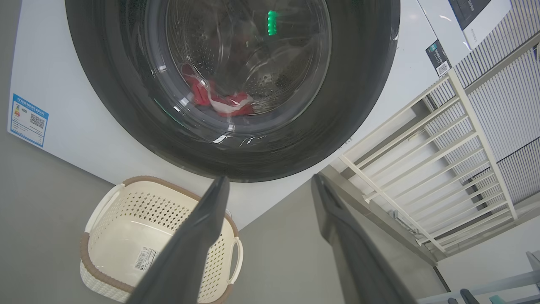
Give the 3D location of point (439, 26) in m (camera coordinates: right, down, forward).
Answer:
(0.281, -0.209, 0.335)

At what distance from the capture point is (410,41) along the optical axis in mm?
348

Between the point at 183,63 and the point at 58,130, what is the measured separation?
1.004 feet

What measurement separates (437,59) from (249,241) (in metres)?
0.726

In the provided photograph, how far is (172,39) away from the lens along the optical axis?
397mm

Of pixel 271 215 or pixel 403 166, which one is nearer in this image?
pixel 271 215

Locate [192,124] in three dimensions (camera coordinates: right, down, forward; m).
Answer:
(-0.156, -0.054, 0.420)

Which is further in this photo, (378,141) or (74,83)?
(378,141)

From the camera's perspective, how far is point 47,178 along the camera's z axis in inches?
17.45

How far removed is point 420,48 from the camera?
1.159 feet

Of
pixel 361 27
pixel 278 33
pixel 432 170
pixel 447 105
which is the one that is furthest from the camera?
pixel 432 170

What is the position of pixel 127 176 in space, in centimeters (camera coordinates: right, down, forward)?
(-35.2, 6.0, 50.0)

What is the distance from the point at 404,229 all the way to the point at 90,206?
2480 mm

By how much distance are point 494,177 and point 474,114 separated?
852 mm

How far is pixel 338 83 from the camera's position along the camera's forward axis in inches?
14.06

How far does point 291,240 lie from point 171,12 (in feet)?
2.909

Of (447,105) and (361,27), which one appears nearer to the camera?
(361,27)

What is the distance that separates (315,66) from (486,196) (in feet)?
8.388

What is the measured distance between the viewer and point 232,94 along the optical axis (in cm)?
47.7

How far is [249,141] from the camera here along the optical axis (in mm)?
441

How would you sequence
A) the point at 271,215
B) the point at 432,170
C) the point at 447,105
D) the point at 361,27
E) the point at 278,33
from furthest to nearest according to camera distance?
the point at 432,170, the point at 447,105, the point at 271,215, the point at 278,33, the point at 361,27

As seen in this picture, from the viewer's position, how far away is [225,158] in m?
0.431

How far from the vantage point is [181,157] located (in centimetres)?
42.0
